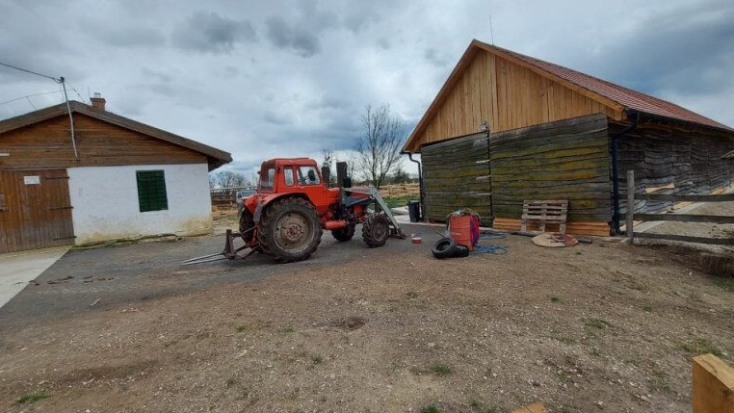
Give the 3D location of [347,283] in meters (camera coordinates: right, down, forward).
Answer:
(-0.30, 1.15, 5.07)

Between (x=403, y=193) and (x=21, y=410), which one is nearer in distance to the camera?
(x=21, y=410)

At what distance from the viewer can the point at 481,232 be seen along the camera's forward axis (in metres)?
9.58

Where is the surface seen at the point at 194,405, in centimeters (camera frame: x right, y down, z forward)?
(-123, 141, 237)

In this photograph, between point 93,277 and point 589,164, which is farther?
point 589,164

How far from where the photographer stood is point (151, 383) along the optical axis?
8.66ft

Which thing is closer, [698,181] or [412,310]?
[412,310]

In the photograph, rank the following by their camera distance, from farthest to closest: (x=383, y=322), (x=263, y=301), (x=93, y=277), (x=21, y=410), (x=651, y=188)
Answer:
(x=651, y=188)
(x=93, y=277)
(x=263, y=301)
(x=383, y=322)
(x=21, y=410)

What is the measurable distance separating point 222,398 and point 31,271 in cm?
744

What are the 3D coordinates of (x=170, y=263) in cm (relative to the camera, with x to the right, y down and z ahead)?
(-423, 122, 713)

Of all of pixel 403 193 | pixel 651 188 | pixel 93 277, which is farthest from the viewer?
pixel 403 193

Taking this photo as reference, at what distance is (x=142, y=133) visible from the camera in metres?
10.4

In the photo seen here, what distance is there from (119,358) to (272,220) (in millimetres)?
3594

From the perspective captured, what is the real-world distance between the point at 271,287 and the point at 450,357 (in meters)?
2.99

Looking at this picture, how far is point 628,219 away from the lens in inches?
287

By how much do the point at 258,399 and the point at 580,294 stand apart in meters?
3.98

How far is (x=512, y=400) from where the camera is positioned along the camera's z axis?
2.39 m

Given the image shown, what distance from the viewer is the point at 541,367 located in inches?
110

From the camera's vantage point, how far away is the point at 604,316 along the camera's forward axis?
147 inches

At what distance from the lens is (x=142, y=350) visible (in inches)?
125

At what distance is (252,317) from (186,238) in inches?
334

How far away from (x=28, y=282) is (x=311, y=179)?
18.0 feet

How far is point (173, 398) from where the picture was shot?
2.45 meters
